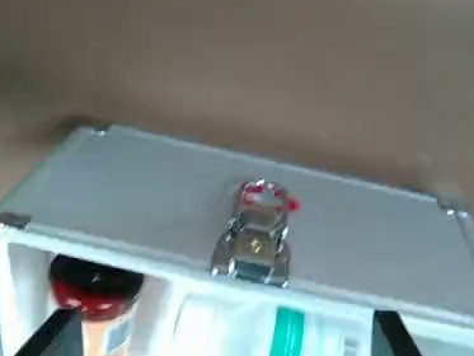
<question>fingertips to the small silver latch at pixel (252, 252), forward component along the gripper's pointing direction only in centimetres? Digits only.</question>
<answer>5.8</answer>
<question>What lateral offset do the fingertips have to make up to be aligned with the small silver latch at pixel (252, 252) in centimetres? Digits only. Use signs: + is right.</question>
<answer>0.5</answer>
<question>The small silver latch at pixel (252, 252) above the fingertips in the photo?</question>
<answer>yes</answer>
